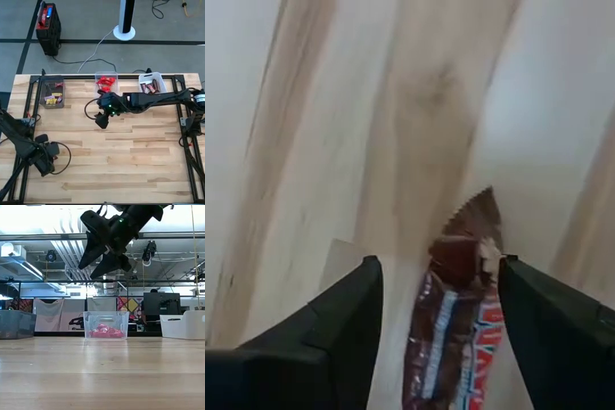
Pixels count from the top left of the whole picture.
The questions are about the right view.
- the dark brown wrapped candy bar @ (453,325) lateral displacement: Right: 6 millimetres
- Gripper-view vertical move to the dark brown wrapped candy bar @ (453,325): Down
